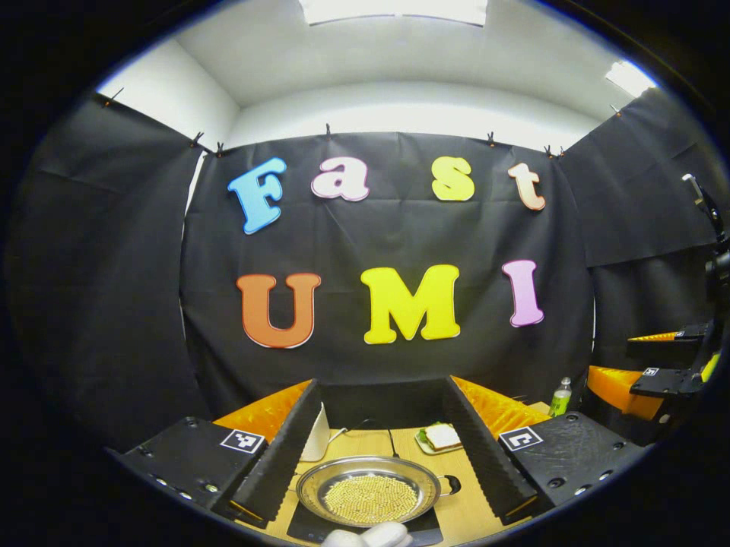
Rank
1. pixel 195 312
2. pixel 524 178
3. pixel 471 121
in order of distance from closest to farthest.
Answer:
pixel 195 312, pixel 524 178, pixel 471 121

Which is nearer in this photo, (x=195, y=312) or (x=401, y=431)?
(x=401, y=431)

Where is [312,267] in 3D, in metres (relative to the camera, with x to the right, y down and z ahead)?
(-0.197, -0.027, 0.887)

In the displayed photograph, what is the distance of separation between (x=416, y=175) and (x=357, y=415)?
1.10 meters

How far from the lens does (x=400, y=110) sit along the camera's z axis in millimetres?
1095

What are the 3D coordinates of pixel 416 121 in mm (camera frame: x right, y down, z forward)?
(260, -957, 1070)

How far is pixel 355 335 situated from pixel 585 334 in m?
1.05

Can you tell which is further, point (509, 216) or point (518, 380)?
point (509, 216)

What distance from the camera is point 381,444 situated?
0.60m

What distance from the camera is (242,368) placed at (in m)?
0.78

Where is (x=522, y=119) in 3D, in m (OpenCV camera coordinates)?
(0.957, -1.125, 0.988)

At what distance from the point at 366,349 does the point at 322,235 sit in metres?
0.50

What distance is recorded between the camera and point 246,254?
880 millimetres

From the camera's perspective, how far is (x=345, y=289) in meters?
0.87

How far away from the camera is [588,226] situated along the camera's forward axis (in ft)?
2.54

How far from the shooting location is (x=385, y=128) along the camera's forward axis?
1.06 meters

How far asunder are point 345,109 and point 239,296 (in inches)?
50.47

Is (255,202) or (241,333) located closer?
(241,333)

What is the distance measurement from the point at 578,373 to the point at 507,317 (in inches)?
19.77

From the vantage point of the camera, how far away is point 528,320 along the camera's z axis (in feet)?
2.64

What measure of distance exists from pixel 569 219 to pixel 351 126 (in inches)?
49.42

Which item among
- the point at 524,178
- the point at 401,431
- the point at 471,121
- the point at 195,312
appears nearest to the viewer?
the point at 401,431

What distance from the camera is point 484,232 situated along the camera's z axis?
2.882 ft
